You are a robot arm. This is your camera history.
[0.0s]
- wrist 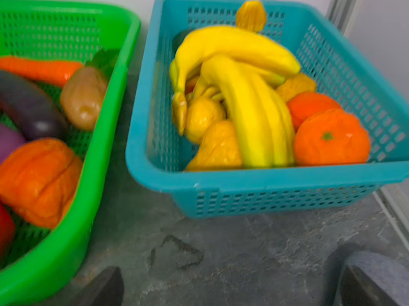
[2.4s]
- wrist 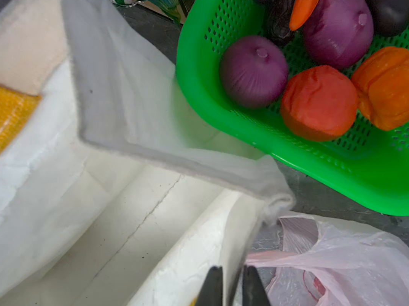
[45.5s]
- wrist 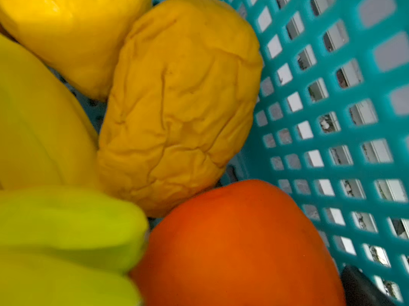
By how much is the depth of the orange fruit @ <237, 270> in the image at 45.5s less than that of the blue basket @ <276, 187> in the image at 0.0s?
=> 0.103 meters
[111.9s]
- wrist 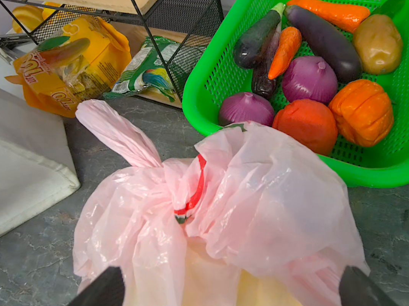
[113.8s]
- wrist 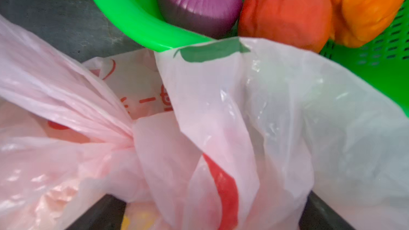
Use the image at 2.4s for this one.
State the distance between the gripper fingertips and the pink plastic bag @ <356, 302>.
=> around 0.263 meters
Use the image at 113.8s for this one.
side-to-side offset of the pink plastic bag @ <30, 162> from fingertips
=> left: 0.090 meters
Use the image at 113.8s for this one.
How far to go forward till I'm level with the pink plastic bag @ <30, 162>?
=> around 0.007 meters
